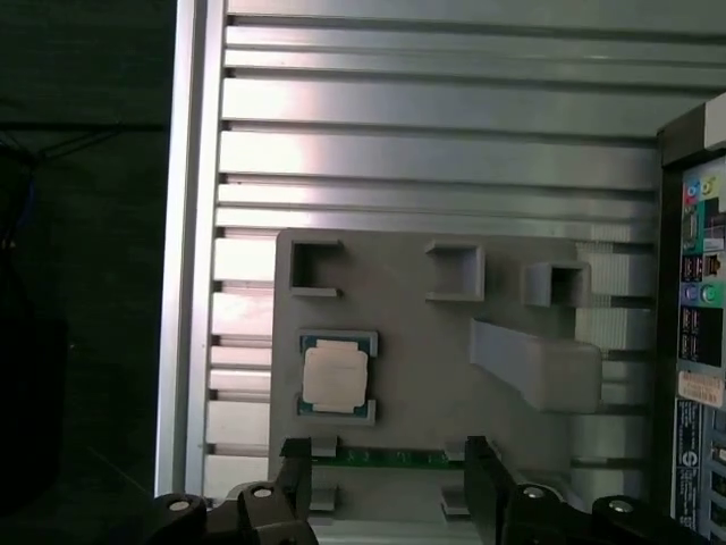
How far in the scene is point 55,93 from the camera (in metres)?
1.202

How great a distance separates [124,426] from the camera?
3.798ft

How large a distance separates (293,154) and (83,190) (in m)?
1.102

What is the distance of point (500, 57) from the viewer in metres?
0.334

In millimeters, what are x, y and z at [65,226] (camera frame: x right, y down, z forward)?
(-783, -134, 1181)

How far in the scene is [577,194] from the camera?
33.3 cm

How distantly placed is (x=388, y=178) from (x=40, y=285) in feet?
3.974

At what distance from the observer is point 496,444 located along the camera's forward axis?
322 millimetres

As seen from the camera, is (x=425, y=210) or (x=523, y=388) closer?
(x=523, y=388)

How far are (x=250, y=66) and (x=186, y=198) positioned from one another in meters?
0.110

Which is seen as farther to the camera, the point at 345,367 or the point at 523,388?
the point at 345,367

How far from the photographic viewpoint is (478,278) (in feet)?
0.940

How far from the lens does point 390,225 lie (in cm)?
33.3

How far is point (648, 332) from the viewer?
33.0 cm

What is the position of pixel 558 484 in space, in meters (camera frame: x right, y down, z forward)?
(0.139, 0.145, 0.313)

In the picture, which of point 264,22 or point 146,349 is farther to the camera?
point 146,349

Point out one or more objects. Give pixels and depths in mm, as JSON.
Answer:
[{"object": "green strip", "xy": [391, 458], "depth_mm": 307}, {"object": "cpu", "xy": [335, 378], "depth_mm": 308}]

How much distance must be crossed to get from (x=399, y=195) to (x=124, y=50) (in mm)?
1226
